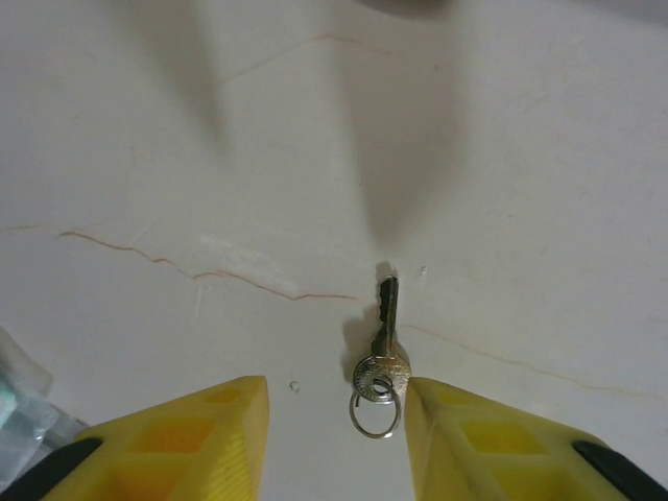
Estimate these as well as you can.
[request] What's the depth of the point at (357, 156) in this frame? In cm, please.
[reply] roughly 10.3 cm
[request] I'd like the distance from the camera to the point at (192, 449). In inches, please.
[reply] roughly 2.9 in
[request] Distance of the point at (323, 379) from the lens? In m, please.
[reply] roughly 0.116 m
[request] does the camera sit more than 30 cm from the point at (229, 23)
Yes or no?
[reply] no
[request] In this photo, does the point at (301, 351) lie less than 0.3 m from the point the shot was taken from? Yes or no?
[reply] yes
